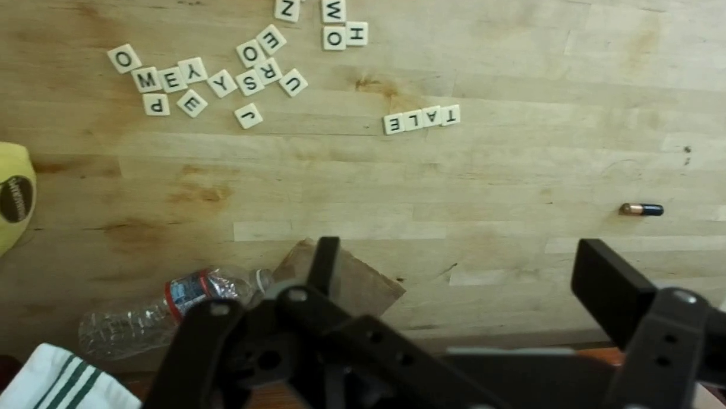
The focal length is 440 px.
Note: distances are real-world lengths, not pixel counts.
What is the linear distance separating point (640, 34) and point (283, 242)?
0.41 metres

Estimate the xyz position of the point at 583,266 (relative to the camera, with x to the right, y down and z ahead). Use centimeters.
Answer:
(7.7, 2.2, 15.1)

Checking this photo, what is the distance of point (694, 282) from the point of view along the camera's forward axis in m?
0.61

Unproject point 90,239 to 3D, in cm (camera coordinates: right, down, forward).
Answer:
(-26.7, 3.4, 43.3)

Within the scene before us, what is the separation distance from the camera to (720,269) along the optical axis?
603 millimetres

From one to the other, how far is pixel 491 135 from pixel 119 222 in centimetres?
38.1

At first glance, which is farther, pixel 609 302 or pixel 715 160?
pixel 715 160

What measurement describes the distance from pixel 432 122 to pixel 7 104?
0.36 metres

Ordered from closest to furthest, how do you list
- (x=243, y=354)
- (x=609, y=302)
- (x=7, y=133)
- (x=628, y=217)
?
(x=243, y=354)
(x=609, y=302)
(x=7, y=133)
(x=628, y=217)

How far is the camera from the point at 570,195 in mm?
500

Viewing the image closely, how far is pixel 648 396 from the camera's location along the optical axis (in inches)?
2.80

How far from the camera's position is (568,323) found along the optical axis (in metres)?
0.61

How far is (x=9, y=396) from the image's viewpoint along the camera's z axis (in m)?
0.34

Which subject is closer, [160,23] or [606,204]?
[160,23]

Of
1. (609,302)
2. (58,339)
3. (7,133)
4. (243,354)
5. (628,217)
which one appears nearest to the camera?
(243,354)

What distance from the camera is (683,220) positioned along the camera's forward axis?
548 millimetres

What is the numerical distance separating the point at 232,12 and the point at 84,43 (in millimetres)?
118

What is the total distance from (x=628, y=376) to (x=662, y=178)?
534 millimetres

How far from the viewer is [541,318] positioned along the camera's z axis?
1.945 ft

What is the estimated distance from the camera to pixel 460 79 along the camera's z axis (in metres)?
0.41

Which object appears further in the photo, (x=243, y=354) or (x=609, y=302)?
(x=609, y=302)

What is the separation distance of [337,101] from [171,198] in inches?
7.29

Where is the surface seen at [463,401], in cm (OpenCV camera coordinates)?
(1.6, 3.2, 7.1)
